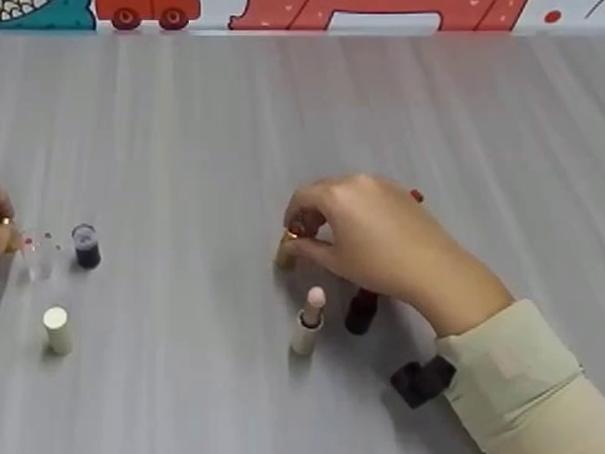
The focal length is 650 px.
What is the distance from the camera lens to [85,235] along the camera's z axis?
54.8 centimetres

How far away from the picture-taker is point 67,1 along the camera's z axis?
77.6 centimetres

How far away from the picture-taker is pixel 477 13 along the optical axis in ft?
2.874

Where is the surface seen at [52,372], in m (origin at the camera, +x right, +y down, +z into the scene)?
(-0.204, 0.121, 0.513)

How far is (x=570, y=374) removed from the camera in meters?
0.450

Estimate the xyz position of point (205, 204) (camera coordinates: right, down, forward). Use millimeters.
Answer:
(-96, -21, 638)

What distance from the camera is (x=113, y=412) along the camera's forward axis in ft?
1.646

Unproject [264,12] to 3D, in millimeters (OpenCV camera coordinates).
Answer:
(-48, -277, 830)

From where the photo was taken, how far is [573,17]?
2.953 feet

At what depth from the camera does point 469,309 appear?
0.463 meters

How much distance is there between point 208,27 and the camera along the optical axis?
0.831m

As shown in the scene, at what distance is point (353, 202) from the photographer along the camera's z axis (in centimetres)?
49.5
